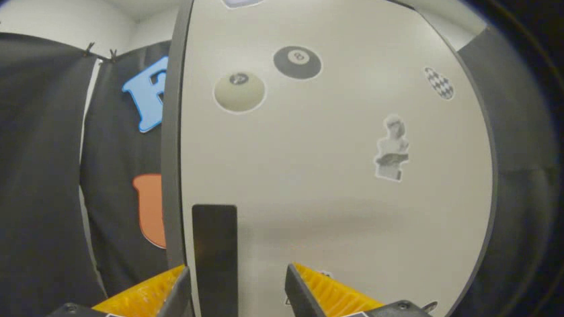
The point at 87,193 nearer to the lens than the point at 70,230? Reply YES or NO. NO
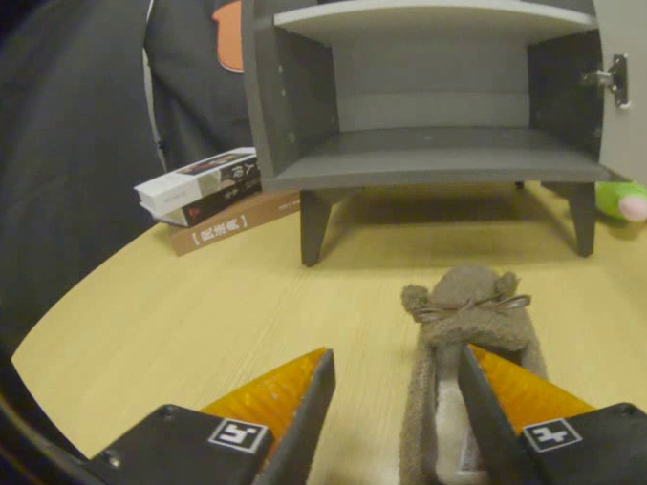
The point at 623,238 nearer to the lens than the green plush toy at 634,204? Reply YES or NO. NO
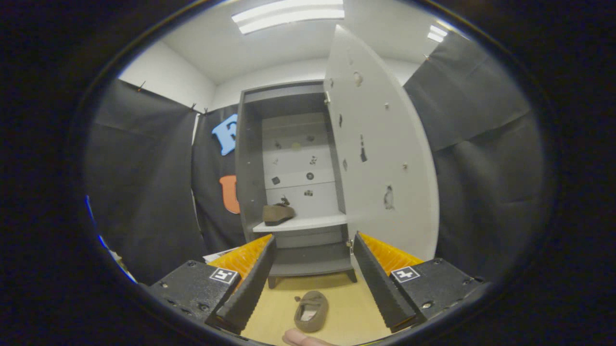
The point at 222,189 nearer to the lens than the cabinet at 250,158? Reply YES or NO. NO
